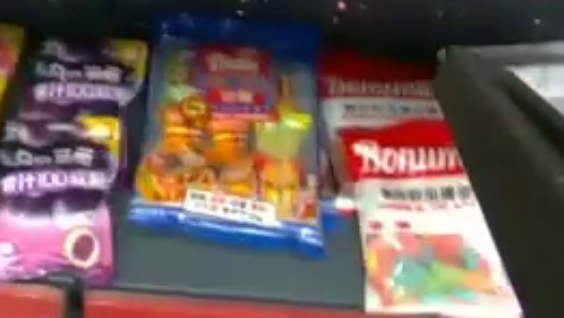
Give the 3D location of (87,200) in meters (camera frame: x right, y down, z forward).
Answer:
(-0.160, 0.036, 0.567)

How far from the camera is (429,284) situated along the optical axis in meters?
0.615

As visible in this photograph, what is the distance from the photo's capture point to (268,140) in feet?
2.041

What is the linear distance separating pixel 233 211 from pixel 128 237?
0.088 meters

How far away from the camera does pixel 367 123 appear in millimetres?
660

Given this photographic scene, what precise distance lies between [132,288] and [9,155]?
157 millimetres

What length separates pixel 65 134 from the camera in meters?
0.596

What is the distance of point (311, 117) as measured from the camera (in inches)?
25.62

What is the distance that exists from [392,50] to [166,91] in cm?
25.6

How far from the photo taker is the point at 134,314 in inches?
21.89

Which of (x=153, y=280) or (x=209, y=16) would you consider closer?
(x=153, y=280)

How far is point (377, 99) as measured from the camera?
686 millimetres

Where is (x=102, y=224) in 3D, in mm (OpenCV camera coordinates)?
(-145, 54, 561)

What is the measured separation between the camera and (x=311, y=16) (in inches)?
27.97

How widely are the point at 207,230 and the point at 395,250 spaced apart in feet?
0.508

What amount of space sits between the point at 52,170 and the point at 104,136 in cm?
5.6

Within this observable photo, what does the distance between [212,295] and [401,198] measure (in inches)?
7.06

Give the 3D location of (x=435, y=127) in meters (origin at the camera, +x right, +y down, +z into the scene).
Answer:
(0.131, -0.029, 0.665)

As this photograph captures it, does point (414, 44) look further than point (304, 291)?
Yes

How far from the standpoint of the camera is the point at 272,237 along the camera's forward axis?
1.925 ft
